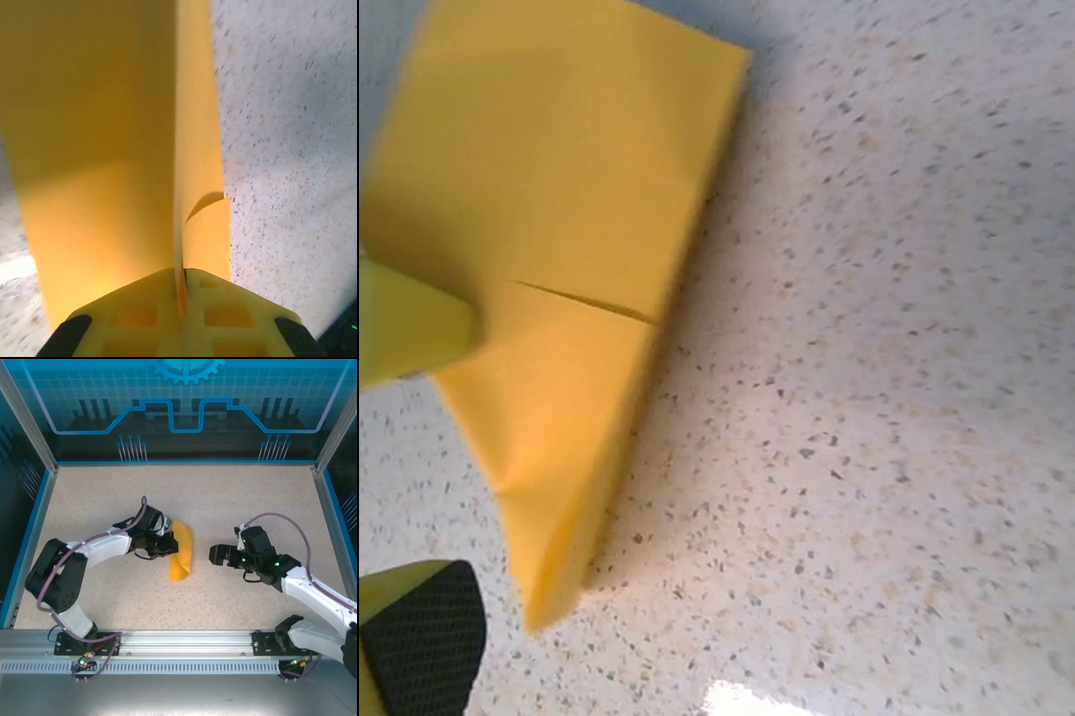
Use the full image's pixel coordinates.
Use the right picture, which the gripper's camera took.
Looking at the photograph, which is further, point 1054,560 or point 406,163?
point 406,163

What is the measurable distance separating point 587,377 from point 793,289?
2.78 inches

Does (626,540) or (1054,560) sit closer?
(1054,560)

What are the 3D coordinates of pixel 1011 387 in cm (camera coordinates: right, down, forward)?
(8.0, 0.8, 18.5)

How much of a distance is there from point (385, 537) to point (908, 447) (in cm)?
24.3

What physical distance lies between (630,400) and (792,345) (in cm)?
5.3

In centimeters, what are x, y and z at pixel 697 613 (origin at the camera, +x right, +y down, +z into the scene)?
(-0.6, 8.2, 23.1)

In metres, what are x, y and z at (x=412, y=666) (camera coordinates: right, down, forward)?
(-0.034, 0.035, 0.084)

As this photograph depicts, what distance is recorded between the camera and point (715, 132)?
0.223 meters

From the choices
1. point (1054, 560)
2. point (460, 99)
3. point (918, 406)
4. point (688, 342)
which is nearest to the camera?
point (1054, 560)

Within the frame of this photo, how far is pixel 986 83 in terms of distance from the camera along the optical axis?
0.659 ft

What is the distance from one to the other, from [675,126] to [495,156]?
2.17 inches

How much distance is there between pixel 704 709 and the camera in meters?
0.224

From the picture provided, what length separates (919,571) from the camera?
19.2cm

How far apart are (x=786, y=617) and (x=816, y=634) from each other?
1.0 centimetres

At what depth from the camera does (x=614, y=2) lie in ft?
0.716

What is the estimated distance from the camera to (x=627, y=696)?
0.791 feet

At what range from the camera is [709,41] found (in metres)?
0.223

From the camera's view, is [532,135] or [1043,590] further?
[532,135]

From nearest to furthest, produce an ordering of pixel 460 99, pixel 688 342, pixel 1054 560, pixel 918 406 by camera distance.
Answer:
pixel 1054 560
pixel 918 406
pixel 460 99
pixel 688 342

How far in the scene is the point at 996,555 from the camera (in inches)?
7.11

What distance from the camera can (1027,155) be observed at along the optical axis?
0.191 meters

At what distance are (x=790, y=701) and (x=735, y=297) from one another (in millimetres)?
127
